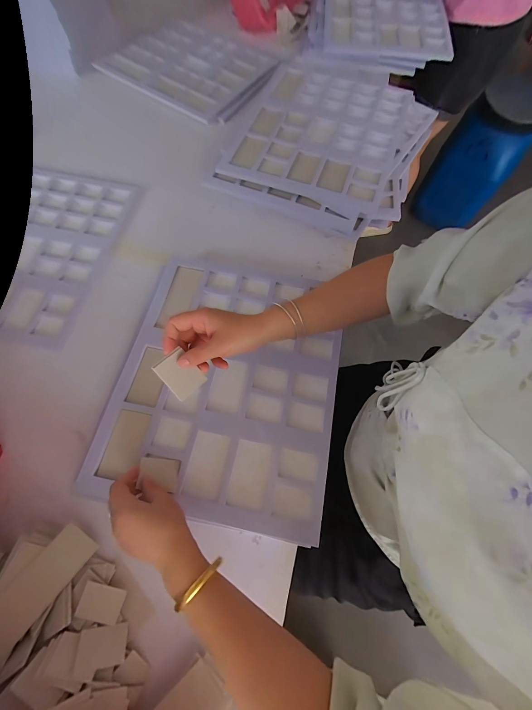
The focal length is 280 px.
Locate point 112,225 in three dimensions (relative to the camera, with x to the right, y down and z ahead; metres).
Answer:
(-0.339, -0.286, 0.630)

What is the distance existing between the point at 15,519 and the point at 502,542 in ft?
1.91

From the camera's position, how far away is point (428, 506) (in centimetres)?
22.6

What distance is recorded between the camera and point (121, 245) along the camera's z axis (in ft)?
2.01

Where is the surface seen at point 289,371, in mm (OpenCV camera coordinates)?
(39, 27, 473)

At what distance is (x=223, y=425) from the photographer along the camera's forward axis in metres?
0.44

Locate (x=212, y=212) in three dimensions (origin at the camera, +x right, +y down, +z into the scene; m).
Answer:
(-0.122, -0.325, 0.652)

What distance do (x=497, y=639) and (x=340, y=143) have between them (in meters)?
0.79

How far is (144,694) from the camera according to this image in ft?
1.14

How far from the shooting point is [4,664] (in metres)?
0.34

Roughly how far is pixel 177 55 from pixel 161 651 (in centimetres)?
137.8

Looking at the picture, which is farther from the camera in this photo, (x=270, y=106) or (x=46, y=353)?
(x=270, y=106)

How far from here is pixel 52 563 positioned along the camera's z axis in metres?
0.38

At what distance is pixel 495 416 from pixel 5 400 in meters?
0.67

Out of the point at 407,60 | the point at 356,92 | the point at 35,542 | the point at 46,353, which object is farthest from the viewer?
the point at 407,60

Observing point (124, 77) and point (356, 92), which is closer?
point (356, 92)

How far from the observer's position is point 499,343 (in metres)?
0.20

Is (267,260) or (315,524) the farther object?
(267,260)

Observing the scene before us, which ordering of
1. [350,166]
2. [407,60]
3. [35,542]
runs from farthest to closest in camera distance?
[407,60] → [350,166] → [35,542]

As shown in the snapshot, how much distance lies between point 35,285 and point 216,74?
0.79m

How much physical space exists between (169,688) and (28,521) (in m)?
0.29

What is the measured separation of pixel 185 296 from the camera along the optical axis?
53.2 centimetres

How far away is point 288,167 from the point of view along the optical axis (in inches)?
24.56
